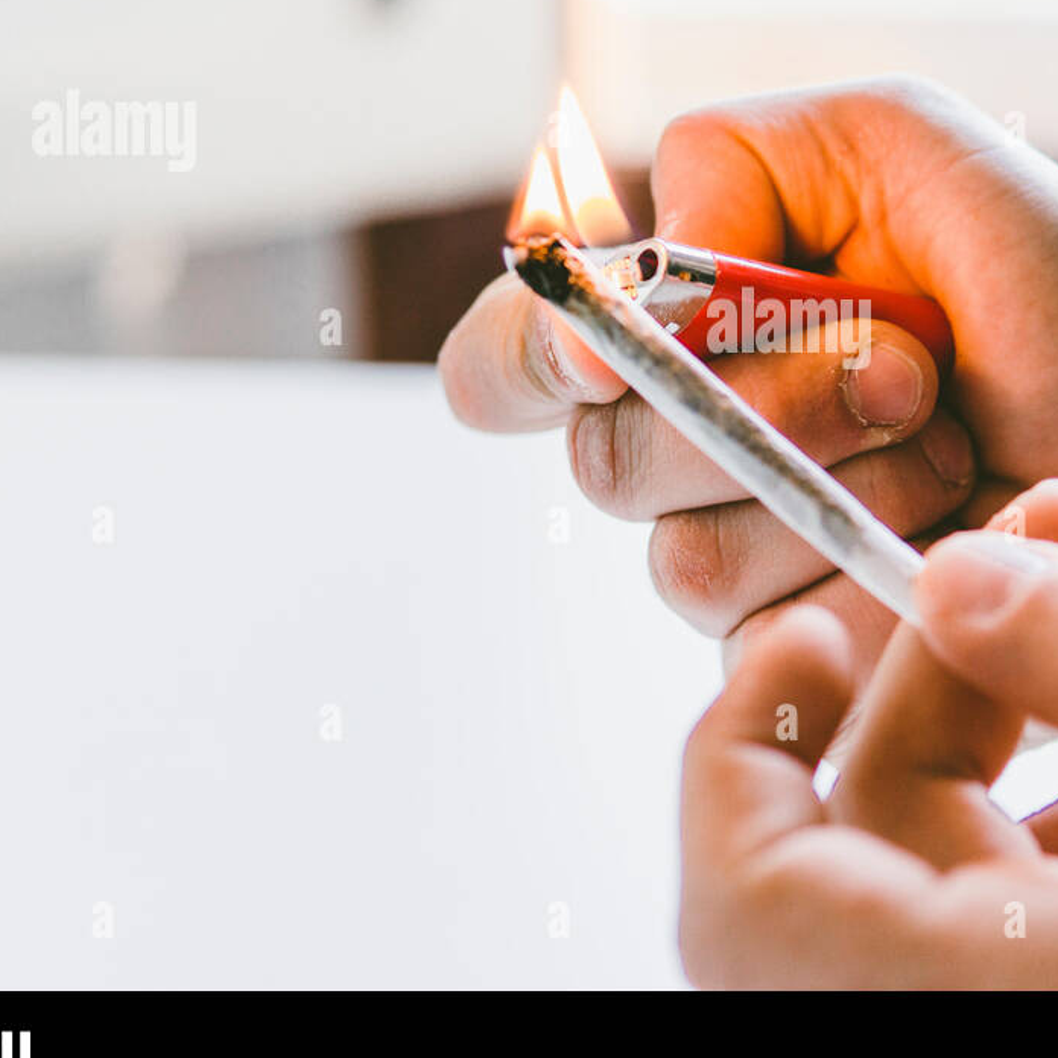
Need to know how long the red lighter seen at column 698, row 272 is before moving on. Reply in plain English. The longest visible dimension of the red lighter seen at column 698, row 272 is 8.3 cm.
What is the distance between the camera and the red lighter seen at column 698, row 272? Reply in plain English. In this image, the depth of the red lighter seen at column 698, row 272 is roughly 29.9 cm.
